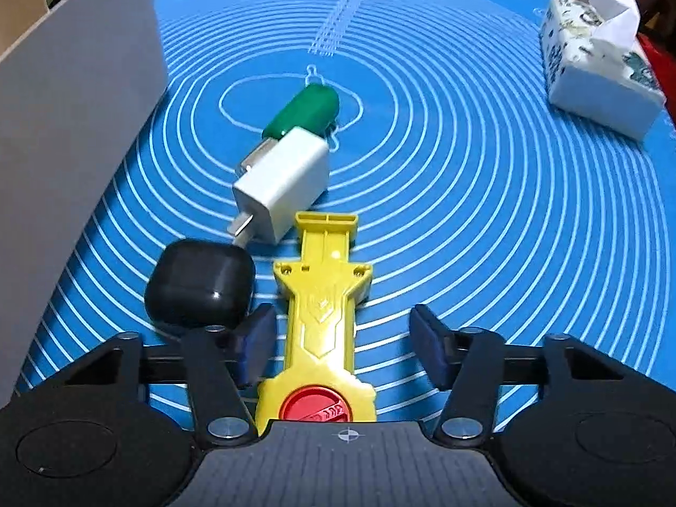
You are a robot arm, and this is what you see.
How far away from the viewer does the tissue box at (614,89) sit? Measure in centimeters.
22.9 centimeters.
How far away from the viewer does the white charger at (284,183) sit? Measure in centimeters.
17.1 centimeters.
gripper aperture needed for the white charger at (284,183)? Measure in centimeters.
3.1 centimeters.
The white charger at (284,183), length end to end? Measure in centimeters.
6.2 centimeters.
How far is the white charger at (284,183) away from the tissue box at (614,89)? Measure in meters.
0.243 meters.
